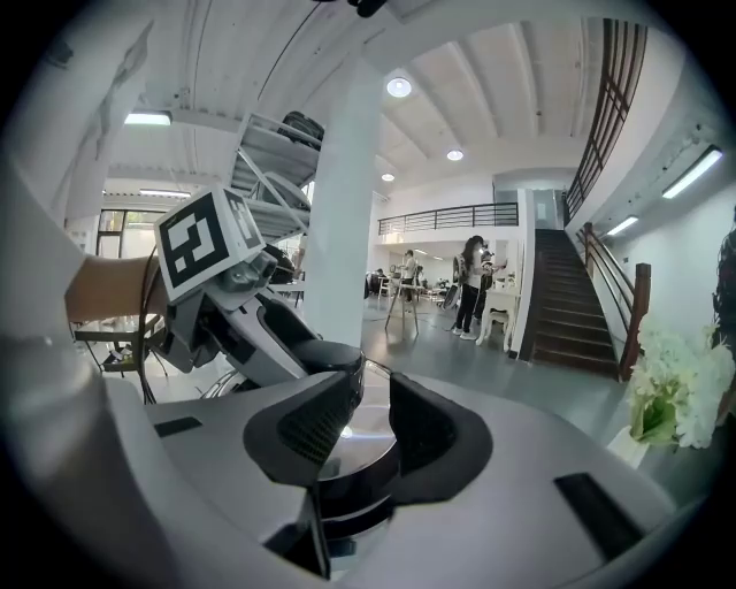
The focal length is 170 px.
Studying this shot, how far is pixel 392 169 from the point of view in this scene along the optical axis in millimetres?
6725

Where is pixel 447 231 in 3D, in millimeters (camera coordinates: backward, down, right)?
(-6021, -2064, 2913)

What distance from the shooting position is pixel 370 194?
2.943 ft

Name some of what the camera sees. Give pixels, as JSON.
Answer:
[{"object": "lid", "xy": [354, 443]}]

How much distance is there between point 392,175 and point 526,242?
6970 mm

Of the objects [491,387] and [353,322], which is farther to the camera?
[491,387]

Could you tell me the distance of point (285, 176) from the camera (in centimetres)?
120.5

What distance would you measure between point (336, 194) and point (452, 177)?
714.5 centimetres

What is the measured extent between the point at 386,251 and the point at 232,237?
26.254 feet

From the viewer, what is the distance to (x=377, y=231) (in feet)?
25.876

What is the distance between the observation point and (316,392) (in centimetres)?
7.5

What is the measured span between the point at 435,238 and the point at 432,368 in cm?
572.9

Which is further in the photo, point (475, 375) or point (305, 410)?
point (475, 375)

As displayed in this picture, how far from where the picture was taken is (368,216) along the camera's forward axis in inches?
35.44

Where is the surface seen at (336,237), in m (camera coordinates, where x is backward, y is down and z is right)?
(-0.808, -0.238, -0.160)

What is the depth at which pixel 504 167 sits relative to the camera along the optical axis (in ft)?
14.713

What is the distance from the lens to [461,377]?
1.438 m

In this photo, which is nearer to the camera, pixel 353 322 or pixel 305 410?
pixel 305 410
